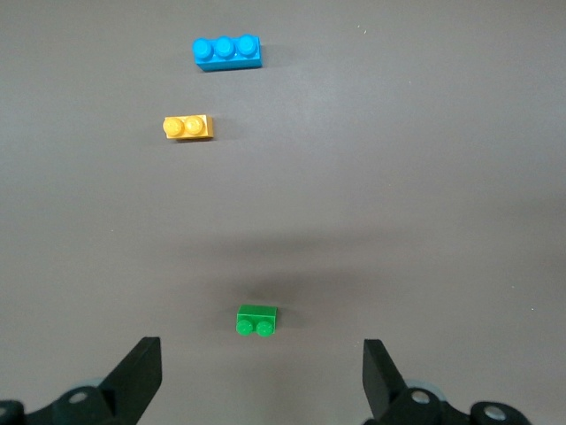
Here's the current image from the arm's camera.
What is the separation between the fingertips and the yellow block at <188, 127>?
Answer: 41 centimeters
